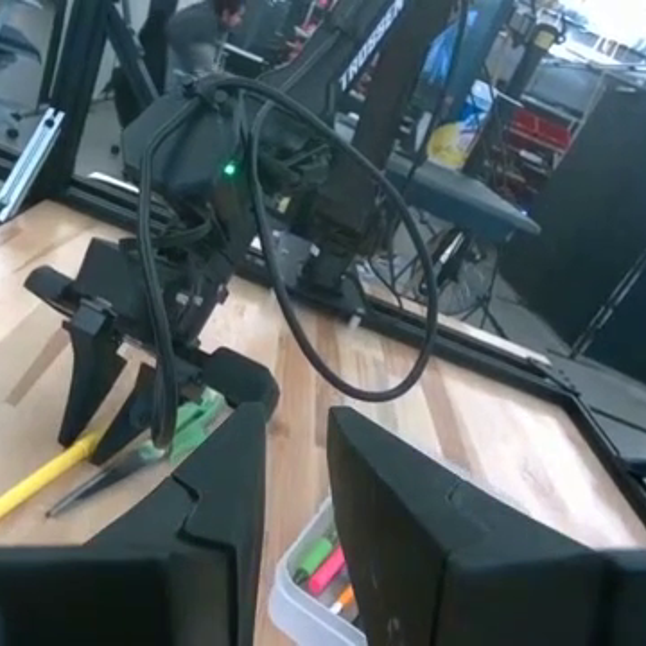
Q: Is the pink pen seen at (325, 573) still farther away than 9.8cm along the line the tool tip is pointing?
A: yes
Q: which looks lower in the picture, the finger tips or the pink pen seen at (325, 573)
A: the pink pen seen at (325, 573)
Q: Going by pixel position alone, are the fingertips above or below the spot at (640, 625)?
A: above
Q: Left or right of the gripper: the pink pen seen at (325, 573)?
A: right
